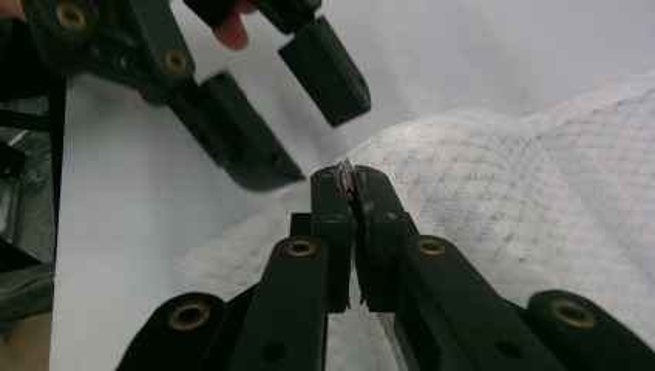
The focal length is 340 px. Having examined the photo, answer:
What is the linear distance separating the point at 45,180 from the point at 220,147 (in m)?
1.288

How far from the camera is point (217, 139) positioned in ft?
0.334

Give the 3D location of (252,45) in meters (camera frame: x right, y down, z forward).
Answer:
(-0.050, -0.093, 0.224)

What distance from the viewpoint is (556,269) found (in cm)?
12.6

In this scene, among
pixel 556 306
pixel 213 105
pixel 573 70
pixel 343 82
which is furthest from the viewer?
pixel 573 70

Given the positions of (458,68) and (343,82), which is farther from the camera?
(458,68)

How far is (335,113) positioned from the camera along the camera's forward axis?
0.142 m

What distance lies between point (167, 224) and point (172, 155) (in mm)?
44

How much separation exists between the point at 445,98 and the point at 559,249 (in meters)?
0.089

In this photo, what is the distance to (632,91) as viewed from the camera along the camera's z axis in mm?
155

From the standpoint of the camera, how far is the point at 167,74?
0.087 m

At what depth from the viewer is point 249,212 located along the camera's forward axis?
0.165m

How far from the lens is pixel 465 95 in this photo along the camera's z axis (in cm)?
17.5

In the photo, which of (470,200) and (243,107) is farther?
(470,200)

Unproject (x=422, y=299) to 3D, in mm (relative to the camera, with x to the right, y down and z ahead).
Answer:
(17, 21, 61)

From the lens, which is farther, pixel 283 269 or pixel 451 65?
pixel 451 65

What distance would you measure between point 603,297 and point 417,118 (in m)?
0.105

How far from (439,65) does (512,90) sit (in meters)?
0.040

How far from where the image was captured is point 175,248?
0.164 meters

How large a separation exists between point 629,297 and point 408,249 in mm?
106

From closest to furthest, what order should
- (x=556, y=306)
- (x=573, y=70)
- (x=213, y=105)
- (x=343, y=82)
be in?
(x=556, y=306), (x=213, y=105), (x=343, y=82), (x=573, y=70)

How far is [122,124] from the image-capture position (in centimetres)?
21.4

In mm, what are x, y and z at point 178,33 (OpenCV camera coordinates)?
(-41, -42, 91)
